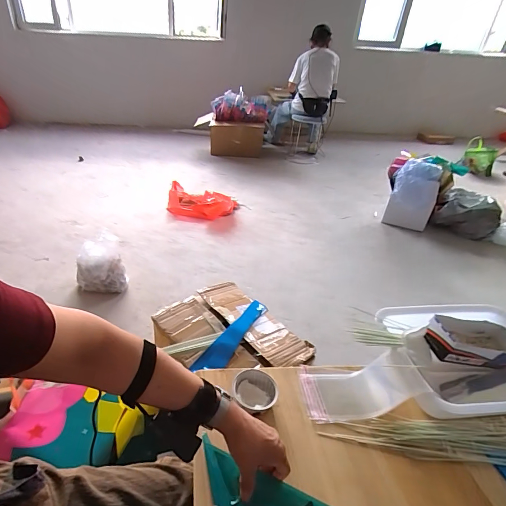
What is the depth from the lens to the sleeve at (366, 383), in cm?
64.5
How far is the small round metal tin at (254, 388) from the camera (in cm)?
62.1
